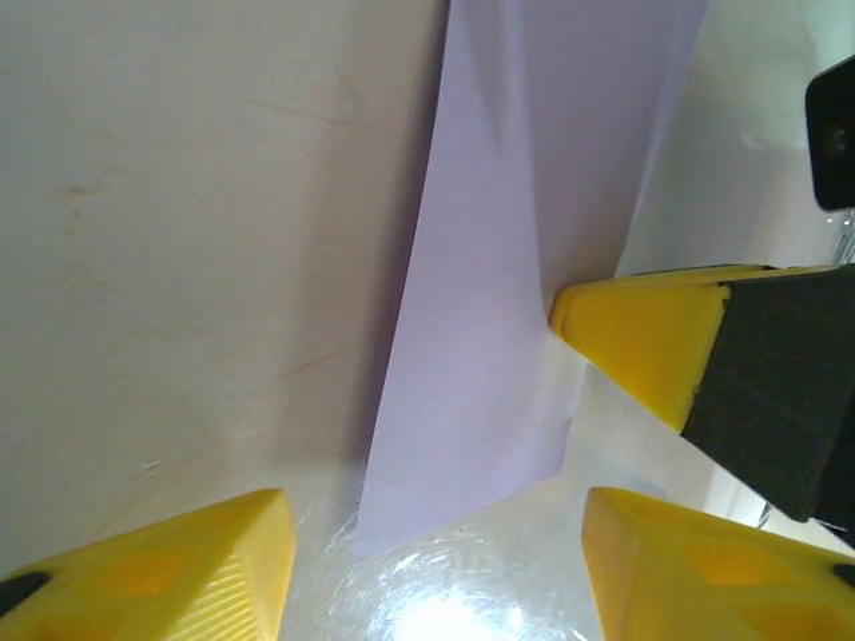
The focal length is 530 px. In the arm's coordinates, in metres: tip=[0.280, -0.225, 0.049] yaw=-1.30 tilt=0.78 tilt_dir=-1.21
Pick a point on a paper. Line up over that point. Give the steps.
Paper: at (559, 90)
Spot straight below the gripper: (333, 441)
Error right in the picture: about 0.072 m
Error up in the picture: about 0.070 m
Picture right, in the arm's axes = (cos(yaw), sin(yaw)) = (cos(-1.30), sin(-1.30)) = (0.267, -0.964)
Picture up, in the arm's axes = (-sin(yaw), cos(yaw)) = (0.964, 0.267)
Move = error right * picture right + error up * picture up = 0.072 * (0.267, -0.964) + 0.070 * (0.964, 0.267) = (0.087, -0.051) m
Target = tip + move = (0.280, -0.225) + (0.087, -0.051) = (0.367, -0.276) m
Distance to move = sqrt(0.087^2 + (-0.051)^2) = 0.101 m
Lined up before the move (within 0.02 m)? 0.101 >= 0.02, so no
